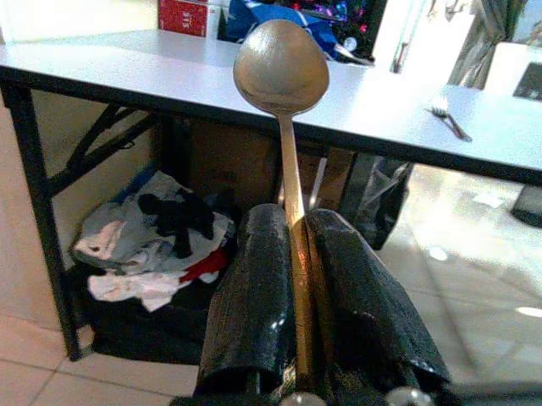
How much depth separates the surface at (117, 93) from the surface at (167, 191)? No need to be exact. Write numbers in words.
sixty-three centimetres

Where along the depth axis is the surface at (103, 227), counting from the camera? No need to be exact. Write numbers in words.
eighty-seven centimetres

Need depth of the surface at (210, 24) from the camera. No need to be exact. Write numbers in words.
one hundred seven centimetres

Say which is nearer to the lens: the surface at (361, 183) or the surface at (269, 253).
the surface at (269, 253)

